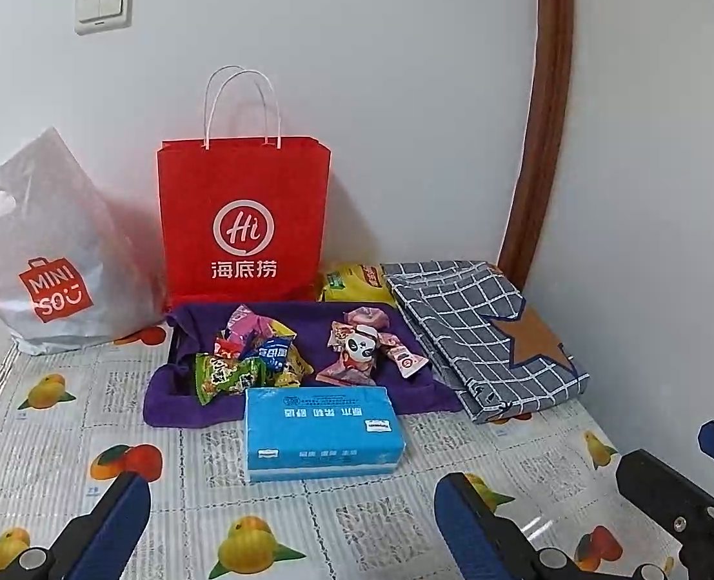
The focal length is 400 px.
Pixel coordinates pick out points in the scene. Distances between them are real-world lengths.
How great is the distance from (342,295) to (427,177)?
0.293 meters

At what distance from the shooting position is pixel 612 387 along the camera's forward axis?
0.620 metres

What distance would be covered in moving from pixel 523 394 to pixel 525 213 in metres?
0.443

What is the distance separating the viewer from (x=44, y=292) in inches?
16.52

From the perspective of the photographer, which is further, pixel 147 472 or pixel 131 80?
pixel 131 80

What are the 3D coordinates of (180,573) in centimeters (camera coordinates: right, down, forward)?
(-14.4, 23.6, 24.5)

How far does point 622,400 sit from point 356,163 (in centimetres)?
63.8

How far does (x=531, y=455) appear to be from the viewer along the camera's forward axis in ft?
1.474

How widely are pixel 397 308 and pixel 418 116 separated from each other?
35.2 centimetres

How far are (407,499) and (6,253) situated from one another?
57.2 cm

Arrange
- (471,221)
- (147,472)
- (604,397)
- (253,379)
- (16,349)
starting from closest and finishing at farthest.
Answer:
1. (147,472)
2. (253,379)
3. (16,349)
4. (604,397)
5. (471,221)

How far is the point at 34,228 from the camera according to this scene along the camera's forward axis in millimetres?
357

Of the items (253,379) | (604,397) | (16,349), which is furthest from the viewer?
(604,397)

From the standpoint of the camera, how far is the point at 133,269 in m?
0.503

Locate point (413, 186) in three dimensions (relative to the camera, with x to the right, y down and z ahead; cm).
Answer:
(11.1, -19.7, 73.4)

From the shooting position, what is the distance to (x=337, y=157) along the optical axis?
2.163ft

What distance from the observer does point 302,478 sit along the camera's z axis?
1.196 ft

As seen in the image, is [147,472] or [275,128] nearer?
[147,472]

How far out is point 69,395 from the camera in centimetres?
39.6

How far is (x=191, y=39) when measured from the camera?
1.586ft

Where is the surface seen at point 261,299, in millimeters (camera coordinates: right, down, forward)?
(-145, 13, 596)

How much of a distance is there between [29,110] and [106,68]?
14.3cm

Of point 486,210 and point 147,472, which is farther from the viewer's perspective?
point 486,210
